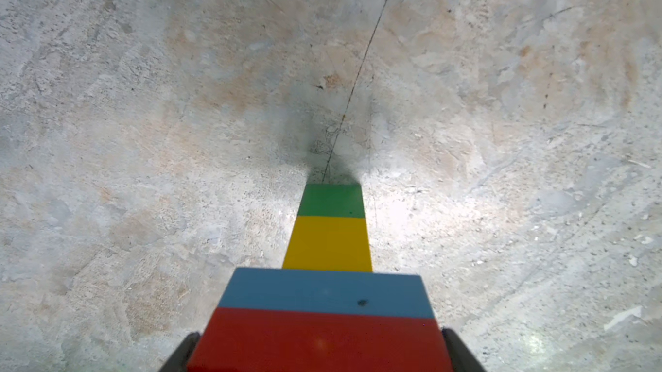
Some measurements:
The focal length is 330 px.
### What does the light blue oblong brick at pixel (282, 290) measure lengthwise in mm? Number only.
62

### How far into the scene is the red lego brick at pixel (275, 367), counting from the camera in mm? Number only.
76

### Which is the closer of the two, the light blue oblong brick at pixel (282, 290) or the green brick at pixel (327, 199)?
light blue oblong brick

